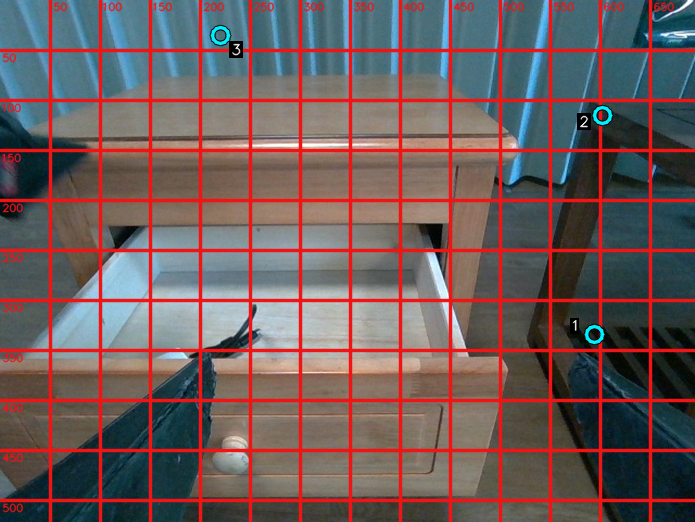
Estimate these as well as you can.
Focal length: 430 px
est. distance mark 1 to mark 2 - 44.4 cm
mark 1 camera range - 86.3 cm
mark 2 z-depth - 63.2 cm
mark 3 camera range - 133.4 cm
